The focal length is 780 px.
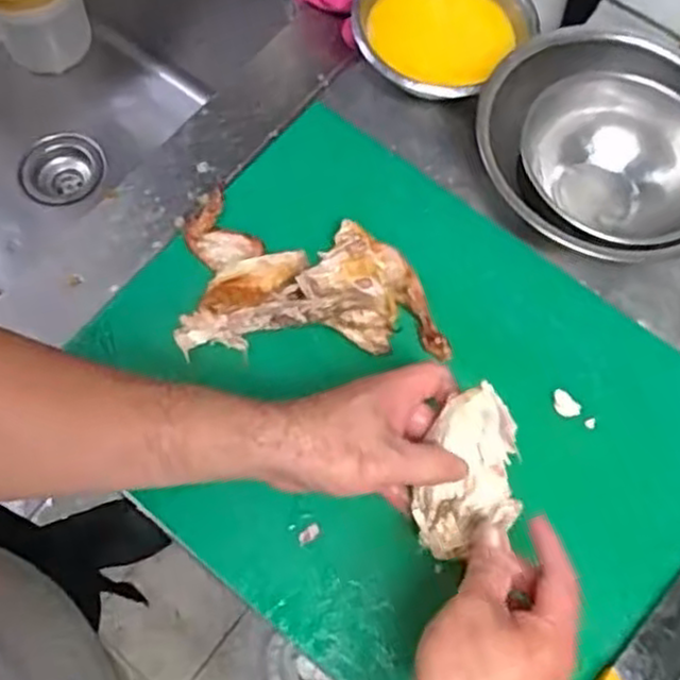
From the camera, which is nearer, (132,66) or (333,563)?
(333,563)

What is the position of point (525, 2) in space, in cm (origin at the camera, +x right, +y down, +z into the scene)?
(17.6, -32.1, 72.9)

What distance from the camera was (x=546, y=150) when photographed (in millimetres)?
733

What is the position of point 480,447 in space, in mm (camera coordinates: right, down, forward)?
(91, 69, 516)

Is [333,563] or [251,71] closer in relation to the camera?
[333,563]

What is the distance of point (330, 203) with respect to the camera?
28.38 inches

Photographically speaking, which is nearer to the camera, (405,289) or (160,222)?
(405,289)

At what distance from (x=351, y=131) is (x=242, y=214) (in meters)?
0.129

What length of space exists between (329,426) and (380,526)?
0.466 feet

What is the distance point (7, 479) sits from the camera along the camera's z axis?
1.383 ft

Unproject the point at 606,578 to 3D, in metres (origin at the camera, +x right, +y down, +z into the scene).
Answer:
(0.203, 0.181, 0.619)

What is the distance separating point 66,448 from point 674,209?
0.551m

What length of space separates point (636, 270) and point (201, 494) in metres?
0.442

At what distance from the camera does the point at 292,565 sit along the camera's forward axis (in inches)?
23.37

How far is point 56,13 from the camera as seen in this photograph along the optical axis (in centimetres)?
104.0

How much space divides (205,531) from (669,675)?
34.8 cm

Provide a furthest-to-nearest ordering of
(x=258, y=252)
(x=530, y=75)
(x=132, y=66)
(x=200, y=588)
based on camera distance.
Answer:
1. (x=200, y=588)
2. (x=132, y=66)
3. (x=530, y=75)
4. (x=258, y=252)

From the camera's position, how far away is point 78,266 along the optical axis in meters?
0.712

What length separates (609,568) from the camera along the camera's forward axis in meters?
0.623

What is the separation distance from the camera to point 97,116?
1.203 m

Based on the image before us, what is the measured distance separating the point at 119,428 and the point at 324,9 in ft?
1.826

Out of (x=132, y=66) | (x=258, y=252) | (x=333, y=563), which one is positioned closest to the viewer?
(x=333, y=563)

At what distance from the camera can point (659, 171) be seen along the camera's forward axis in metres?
0.707
